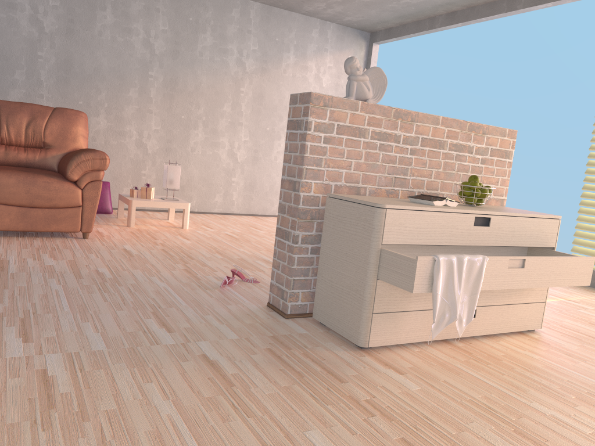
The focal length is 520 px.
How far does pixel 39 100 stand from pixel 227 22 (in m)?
2.16

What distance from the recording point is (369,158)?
2.53 metres

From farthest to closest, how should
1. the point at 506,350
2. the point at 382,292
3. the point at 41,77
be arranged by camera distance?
1. the point at 41,77
2. the point at 506,350
3. the point at 382,292

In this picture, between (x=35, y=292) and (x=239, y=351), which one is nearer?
(x=239, y=351)

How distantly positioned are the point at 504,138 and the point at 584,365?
1.32m

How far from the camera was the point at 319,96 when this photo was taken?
2.33 meters

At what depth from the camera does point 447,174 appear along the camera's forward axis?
280 cm

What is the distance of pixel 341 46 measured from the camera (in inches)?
257

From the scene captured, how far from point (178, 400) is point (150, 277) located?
1468 millimetres

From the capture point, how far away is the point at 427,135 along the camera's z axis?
8.80ft

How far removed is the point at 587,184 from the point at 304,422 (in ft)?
12.1

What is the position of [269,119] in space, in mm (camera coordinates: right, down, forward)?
(-340, -1243, 6212)

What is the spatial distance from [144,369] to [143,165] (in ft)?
13.7

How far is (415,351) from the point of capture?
2192 millimetres

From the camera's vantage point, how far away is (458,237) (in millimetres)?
2268

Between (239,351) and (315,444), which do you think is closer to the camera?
(315,444)

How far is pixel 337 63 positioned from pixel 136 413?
5.79 metres

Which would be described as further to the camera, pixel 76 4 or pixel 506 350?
pixel 76 4

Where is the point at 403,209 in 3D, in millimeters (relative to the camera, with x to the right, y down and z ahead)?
(432, -56, 2101)

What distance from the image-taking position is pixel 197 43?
565cm

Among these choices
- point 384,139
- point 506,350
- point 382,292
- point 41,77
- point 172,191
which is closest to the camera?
point 382,292

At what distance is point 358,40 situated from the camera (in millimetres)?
6643

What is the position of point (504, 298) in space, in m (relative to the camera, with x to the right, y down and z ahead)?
(1.00, 0.37, 2.49)
